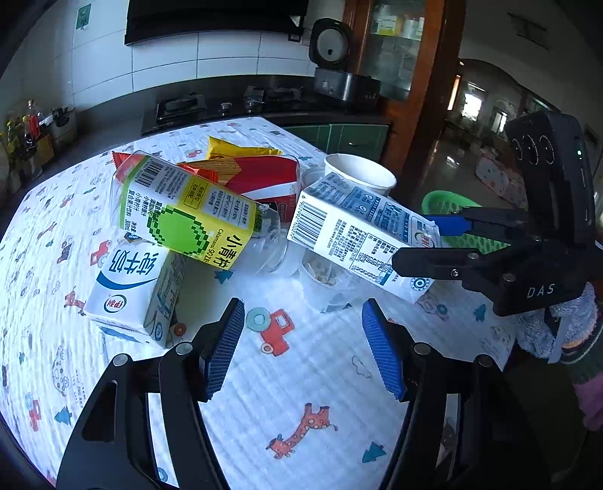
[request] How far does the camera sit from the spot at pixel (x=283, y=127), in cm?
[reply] 79.2 cm
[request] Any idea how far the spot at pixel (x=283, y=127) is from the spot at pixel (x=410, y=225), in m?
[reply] 0.784 m
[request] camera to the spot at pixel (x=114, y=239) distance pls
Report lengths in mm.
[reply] 215 mm
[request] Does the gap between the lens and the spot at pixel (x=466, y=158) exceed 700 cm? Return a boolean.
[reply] false
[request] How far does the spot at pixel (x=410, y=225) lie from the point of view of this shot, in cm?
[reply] 14.4 cm
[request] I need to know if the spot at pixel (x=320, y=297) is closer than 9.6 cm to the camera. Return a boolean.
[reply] false
